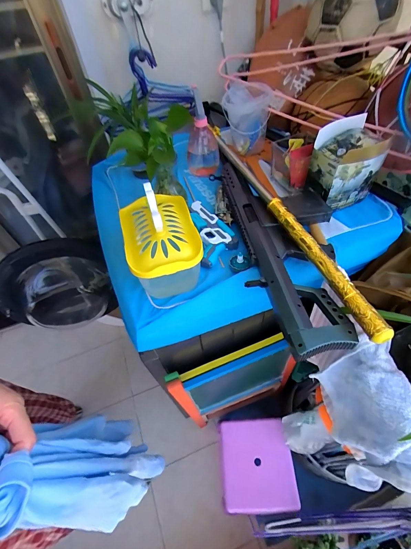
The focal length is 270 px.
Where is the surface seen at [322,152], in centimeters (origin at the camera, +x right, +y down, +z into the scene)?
(23.3, -24.2, 53.3)

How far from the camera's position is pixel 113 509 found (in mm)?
455

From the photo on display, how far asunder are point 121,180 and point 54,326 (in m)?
0.655

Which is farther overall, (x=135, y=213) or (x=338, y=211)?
(x=338, y=211)

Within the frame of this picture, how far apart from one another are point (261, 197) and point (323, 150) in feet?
0.491

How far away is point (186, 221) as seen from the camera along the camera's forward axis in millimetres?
468

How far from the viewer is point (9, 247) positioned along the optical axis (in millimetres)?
1174

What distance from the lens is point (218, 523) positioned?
92.3cm

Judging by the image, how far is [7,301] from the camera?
0.916 meters

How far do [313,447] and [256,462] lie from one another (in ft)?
0.644

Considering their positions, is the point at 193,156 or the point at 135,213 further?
the point at 193,156

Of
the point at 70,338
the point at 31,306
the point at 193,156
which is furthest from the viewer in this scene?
the point at 70,338

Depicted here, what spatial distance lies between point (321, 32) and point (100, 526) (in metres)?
1.107

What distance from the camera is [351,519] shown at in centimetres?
70.8

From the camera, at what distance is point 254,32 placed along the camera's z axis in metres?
0.856

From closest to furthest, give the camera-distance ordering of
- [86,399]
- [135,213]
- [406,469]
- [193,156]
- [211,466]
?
[406,469]
[135,213]
[193,156]
[211,466]
[86,399]

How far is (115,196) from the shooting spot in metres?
0.702

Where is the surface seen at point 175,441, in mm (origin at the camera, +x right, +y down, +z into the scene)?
(-124, 686, 1096)

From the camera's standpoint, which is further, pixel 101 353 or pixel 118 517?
pixel 101 353

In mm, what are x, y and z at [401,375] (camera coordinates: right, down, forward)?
(278, 142, 378)

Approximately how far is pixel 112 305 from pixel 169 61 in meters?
1.040

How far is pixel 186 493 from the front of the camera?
993 millimetres

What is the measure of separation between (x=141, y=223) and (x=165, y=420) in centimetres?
99.1
